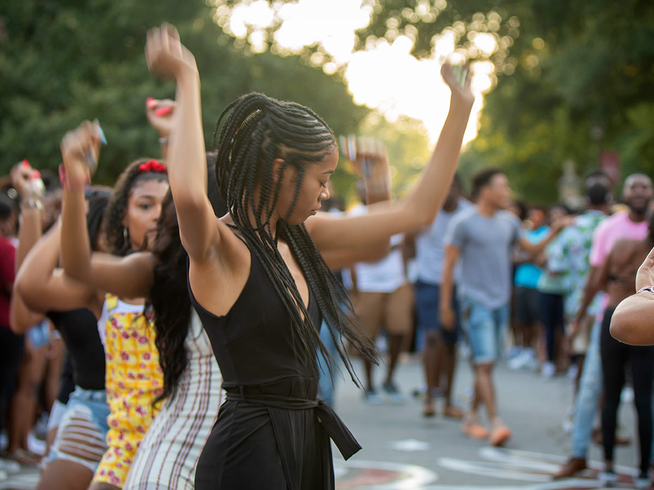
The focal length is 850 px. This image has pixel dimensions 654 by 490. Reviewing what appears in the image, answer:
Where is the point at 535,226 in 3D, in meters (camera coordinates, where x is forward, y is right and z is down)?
(14.57, 3.63, -0.33)

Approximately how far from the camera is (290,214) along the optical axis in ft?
7.80

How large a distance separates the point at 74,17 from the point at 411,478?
17.7 meters

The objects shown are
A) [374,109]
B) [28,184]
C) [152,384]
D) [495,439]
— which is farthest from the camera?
[374,109]

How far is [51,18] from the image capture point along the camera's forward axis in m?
21.5

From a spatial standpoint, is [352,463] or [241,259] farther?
[352,463]

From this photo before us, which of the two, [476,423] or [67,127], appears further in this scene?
[67,127]

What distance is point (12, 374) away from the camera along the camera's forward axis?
657cm

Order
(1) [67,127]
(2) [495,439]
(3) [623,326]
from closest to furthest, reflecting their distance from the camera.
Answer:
(3) [623,326]
(2) [495,439]
(1) [67,127]

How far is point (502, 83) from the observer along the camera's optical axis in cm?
2228

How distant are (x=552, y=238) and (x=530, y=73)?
15956 mm

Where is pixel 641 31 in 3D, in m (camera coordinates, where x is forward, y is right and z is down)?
(17.23, 6.50, -4.41)

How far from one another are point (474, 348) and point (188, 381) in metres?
5.16

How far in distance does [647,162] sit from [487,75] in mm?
6779

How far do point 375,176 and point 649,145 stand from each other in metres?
23.3

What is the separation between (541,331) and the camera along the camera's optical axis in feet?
45.0

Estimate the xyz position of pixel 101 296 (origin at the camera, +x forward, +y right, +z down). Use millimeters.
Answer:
(3550, -933, 216)

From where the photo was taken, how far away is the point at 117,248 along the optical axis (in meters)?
3.74

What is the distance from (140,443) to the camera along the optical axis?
9.76ft

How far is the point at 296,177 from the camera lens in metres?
2.35

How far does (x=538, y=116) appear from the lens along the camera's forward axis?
2476cm

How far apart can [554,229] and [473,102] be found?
7042 millimetres

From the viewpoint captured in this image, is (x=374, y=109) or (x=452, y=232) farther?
(x=374, y=109)
